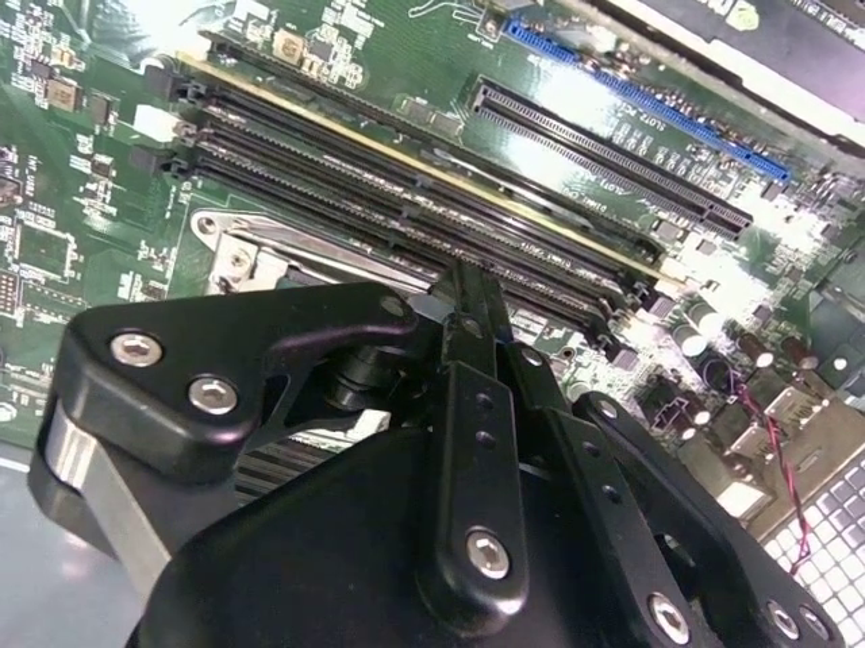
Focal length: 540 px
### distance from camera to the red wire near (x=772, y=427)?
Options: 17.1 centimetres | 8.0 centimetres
17.1 centimetres

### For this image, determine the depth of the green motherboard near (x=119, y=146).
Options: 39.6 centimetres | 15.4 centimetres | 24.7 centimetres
15.4 centimetres

